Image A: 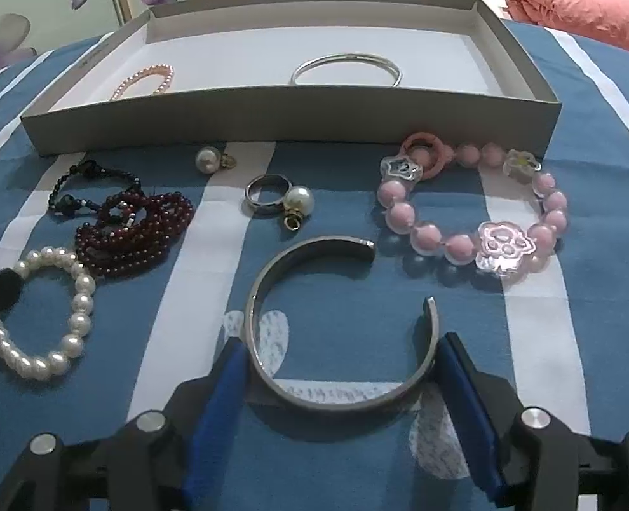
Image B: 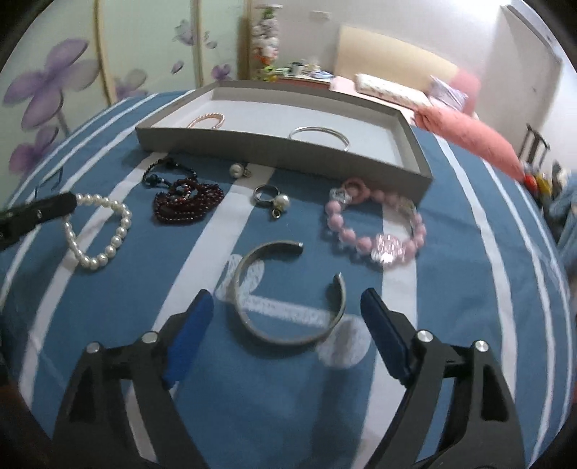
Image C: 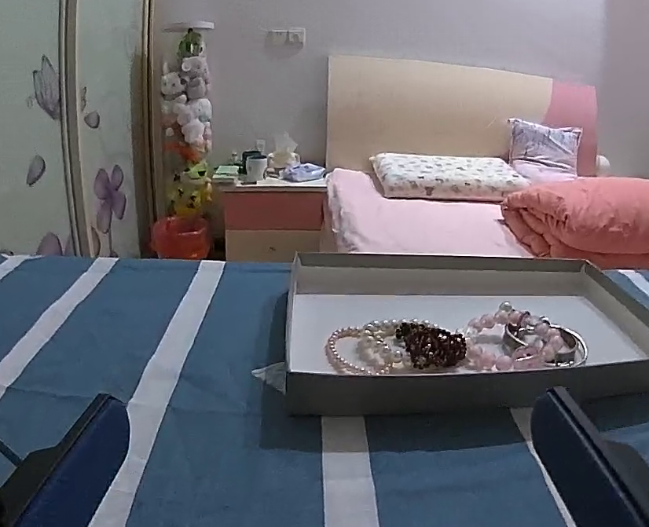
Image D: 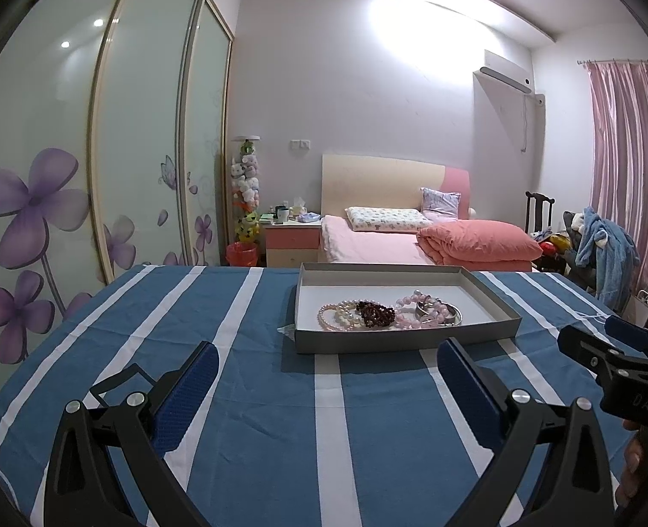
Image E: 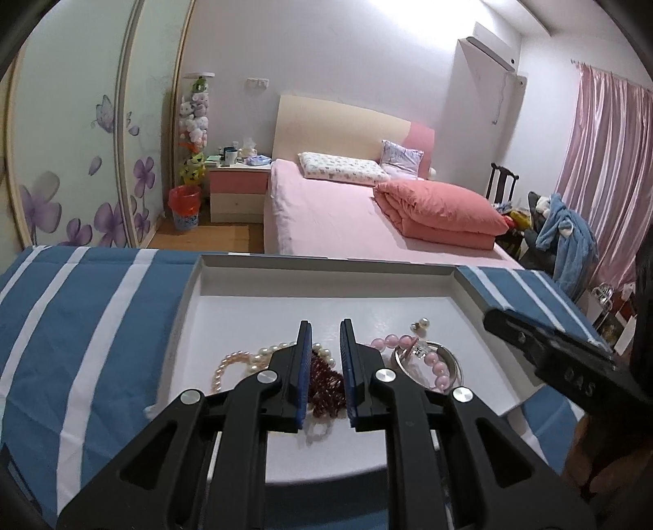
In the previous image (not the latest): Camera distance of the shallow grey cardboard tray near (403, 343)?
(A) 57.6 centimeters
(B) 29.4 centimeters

B

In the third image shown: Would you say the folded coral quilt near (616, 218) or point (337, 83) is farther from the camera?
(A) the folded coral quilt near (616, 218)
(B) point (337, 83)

B

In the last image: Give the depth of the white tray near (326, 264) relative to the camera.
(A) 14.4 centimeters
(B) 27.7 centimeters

B

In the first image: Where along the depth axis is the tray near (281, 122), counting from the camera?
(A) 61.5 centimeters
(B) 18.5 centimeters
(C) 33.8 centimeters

B

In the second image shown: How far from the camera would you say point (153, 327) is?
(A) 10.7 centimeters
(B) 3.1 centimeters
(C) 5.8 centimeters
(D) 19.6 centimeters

A

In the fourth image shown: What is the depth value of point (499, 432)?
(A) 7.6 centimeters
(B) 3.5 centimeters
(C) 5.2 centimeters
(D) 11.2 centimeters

C

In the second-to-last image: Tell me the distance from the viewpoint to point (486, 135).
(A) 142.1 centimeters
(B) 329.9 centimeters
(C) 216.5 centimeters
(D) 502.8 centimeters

C

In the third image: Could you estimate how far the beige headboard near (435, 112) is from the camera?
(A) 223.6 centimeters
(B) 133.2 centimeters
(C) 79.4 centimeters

A

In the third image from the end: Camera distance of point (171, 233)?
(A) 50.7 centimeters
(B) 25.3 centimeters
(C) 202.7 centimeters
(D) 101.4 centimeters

C

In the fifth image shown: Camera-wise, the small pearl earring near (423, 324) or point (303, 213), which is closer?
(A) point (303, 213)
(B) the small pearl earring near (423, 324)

B

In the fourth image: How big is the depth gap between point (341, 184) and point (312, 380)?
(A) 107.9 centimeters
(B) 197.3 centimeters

B

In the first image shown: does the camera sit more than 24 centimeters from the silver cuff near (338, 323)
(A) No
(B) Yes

A

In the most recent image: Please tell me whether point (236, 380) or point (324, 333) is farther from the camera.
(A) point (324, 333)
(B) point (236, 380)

A

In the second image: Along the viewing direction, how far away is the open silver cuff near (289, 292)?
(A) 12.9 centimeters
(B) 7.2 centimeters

A

